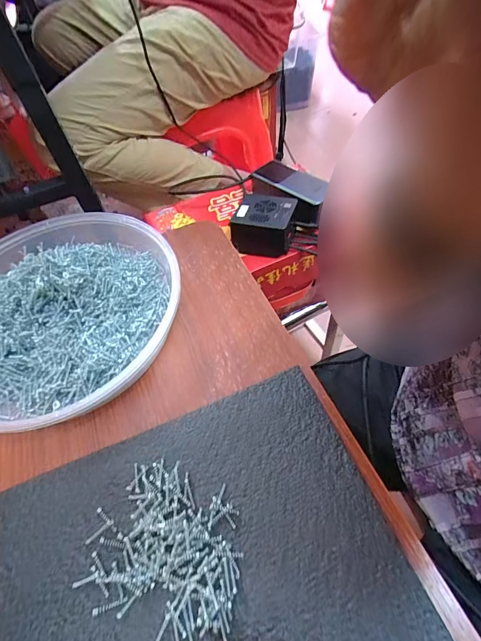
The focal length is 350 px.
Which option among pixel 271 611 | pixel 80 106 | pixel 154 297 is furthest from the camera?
pixel 80 106

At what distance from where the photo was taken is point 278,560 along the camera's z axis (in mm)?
218

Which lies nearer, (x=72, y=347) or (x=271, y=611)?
(x=271, y=611)

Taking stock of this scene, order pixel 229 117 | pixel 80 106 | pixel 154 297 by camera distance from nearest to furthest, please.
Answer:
pixel 154 297 → pixel 80 106 → pixel 229 117

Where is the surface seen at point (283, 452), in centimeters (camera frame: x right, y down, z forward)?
(3.1, 9.5, 25.4)

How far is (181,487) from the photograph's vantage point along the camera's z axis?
0.245 metres

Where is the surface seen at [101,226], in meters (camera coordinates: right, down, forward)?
(-0.154, -0.105, 0.391)

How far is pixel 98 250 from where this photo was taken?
0.380 metres

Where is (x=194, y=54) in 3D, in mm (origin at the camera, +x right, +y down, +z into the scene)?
(-76, -443, 584)

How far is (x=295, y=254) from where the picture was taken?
19.02 inches

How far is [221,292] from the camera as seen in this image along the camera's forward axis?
14.35 inches

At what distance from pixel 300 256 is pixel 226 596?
385mm

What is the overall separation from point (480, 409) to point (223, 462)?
201mm

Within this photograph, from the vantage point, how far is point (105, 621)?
20.9cm

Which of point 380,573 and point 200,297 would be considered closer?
point 380,573

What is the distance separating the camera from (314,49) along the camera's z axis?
1.323m

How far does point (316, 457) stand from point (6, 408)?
25.7cm

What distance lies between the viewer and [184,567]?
0.217 meters

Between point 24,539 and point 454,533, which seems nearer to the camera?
point 24,539

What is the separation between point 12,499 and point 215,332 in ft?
0.656

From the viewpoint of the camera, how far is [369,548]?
21.6 cm

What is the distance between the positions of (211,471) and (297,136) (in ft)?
5.080

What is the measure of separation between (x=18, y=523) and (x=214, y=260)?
0.283 metres
